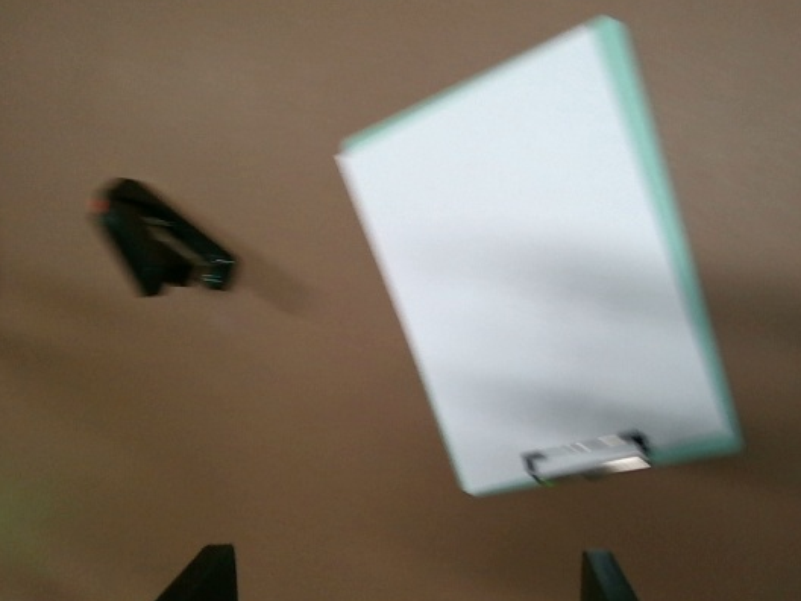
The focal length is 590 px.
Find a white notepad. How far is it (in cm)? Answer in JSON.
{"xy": [515, 202], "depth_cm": 43.2}
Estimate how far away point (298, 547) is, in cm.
58.8
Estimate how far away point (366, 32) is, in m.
0.44
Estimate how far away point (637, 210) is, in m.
0.40
